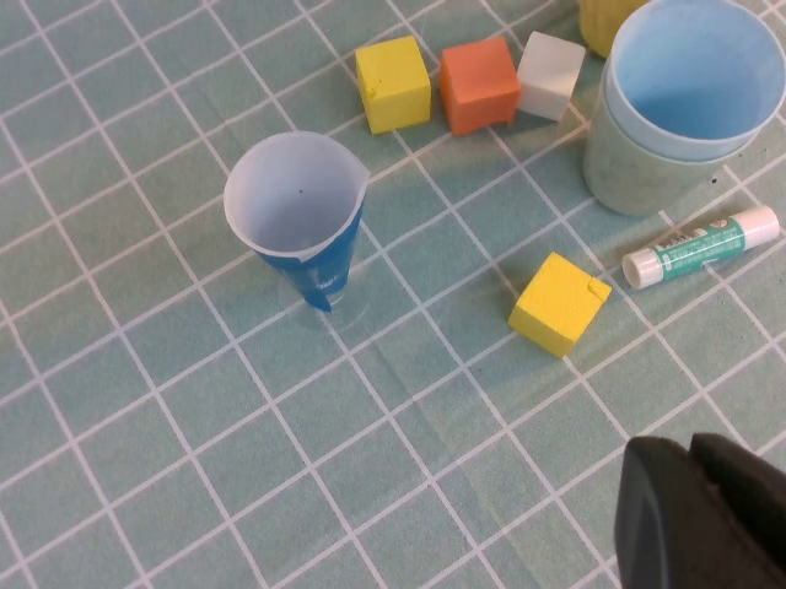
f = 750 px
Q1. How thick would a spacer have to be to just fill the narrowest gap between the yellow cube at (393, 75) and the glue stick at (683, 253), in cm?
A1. 13.5 cm

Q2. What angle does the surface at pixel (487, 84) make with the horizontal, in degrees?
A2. 1°

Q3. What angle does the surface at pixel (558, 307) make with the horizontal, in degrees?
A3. 1°

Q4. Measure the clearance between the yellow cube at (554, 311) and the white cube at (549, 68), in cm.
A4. 9.6 cm

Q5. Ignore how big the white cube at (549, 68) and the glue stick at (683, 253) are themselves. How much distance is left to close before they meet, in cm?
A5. 9.2 cm

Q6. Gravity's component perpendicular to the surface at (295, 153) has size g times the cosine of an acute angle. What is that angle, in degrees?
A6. 80°

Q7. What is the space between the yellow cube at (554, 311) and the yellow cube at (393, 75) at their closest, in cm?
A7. 11.3 cm

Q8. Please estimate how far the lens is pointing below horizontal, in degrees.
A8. 72°

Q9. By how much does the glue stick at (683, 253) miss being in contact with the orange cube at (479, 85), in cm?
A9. 10.1 cm

